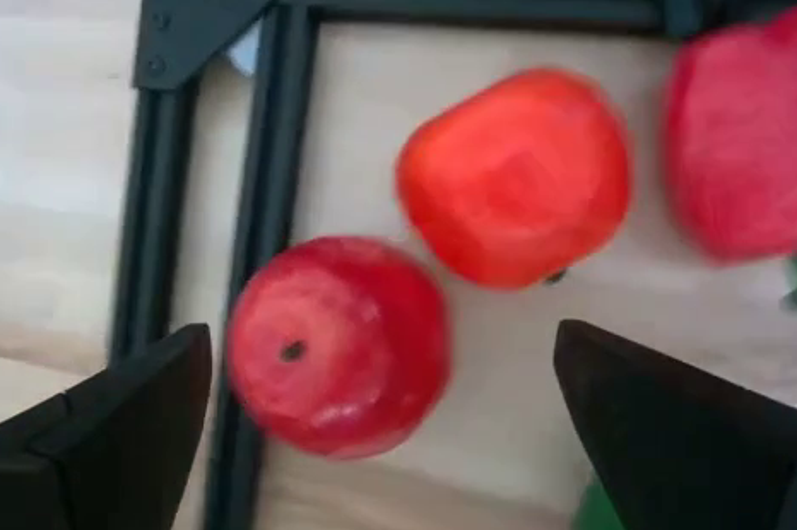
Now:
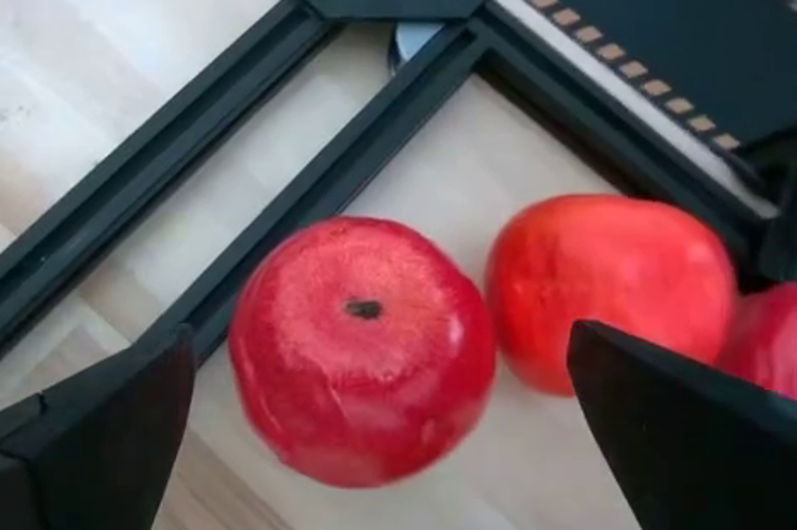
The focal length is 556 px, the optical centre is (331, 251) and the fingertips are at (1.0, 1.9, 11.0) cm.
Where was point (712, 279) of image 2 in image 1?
[569, 128]
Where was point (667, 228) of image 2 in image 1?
[512, 109]
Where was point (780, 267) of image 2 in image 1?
[691, 14]
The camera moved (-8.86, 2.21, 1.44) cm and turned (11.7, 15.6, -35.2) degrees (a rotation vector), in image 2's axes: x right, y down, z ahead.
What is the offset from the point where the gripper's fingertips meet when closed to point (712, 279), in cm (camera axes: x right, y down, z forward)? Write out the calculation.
Match in image 1: (569, 128)
Lens distortion: small
Without the rotation = (569, 128) rotated by (-11.7, -15.6, 35.2) degrees = (405, 345)
Shift in x = 405 - 712 = -307 px
Pixels from centre = 405 - 331 = 74 px
Depth = (focal length * move right - pixels from centre * move ahead) / shift = (556 * (-8.86) - 74 * 1.44) / (-307) = (-4926.16 - 106.56) / (-307) = -5032.72 / (-307) = 16.4 cm
Right of the camera: about 11.4 cm
Down from the camera: about 0.8 cm
From the fingertips = (right, down, depth) - fingertips = (11.4, 0.8, 16.4) - (1.0, 1.9, 11.0) = (10.4, -1.1, 5.4) cm
Would closing now pinch that exact spot? no
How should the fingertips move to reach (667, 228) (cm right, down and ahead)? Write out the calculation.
Match in image 1: (512, 109)
Lens distortion: small
Without the rotation = (512, 109) rotated by (-11.7, -15.6, 35.2) degrees = (373, 301)
Shift in x = 373 - 667 = -294 px
Pixels from centre = 373 - 331 = 42 px
Depth = (focal length * move right - pixels from centre * move ahead) / shift = (556 * (-8.86) - 42 * 1.44) / (-294) = (-4926.16 - 60.48) / (-294) = -4986.64 / (-294) = 17.0 cm
Right of the camera = (x - centre x) * depth / focal length = (667 - 331) * 17.0 / 556 = 10.3 cm
Down from the camera = (y - centre y) * depth / focal length = (228 - 251) * 17.0 / 556 = -0.7 cm
From the fingertips = (right, down, depth) - fingertips = (10.3, -0.7, 17.0) - (1.0, 1.9, 11.0) = (9.3, -2.6, 6.0) cm
Would closing now pinch that exact spot? no
